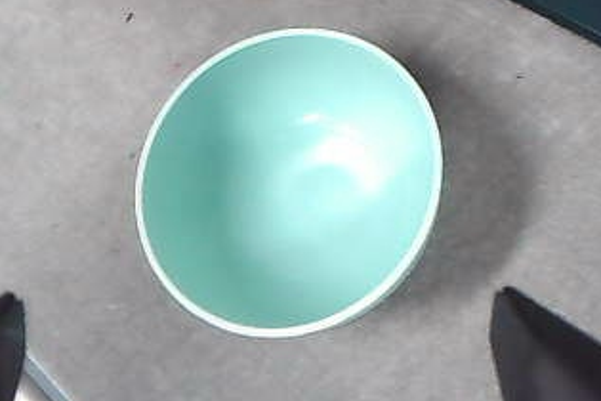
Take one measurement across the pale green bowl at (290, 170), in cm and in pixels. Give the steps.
True size: about 11.5 cm
Edges: (289, 31), (289, 335)
Size in the image = 335 - 31 = 304 px
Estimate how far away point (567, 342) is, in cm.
10.2
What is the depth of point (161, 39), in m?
0.43
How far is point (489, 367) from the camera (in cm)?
32.1
